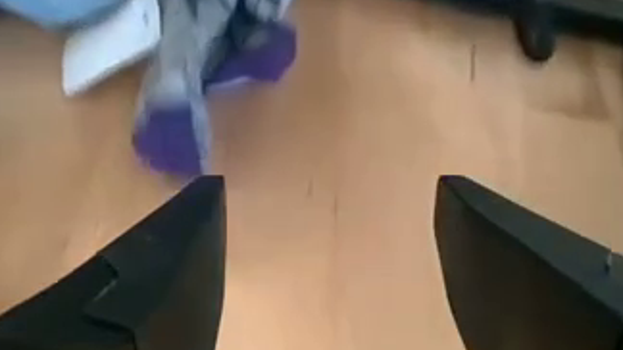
In the gripper's forward direction, the gap from the tips to the socks seen at [206, 2] measures 15 centimetres.
The range from the camera to the purple toes seen at [170, 135] is 23 centimetres.
The off-center distance of the socks seen at [206, 2] from the gripper centerline is 4 centimetres to the left.
Lining my fingers up with the purple toes seen at [170, 135] takes a sideways move of 5 centimetres to the left.
